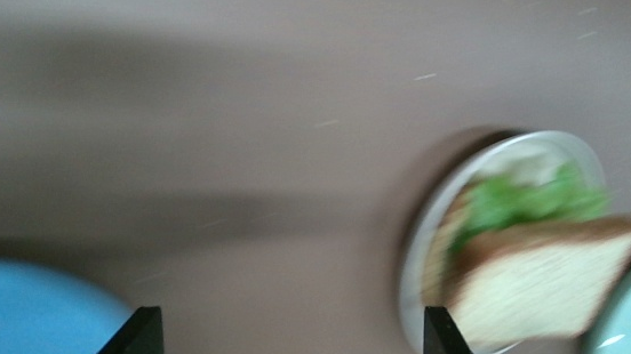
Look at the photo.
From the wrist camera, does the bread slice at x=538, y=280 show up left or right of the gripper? Right.
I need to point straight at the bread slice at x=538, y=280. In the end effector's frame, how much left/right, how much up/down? Right: 17.3cm; down: 5.2cm.
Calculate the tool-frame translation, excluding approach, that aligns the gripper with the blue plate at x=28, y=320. Left: 14.0cm; down: 3.1cm.
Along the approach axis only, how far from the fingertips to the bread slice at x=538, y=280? ~16.4cm.
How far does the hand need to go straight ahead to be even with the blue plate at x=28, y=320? ~5.7cm.
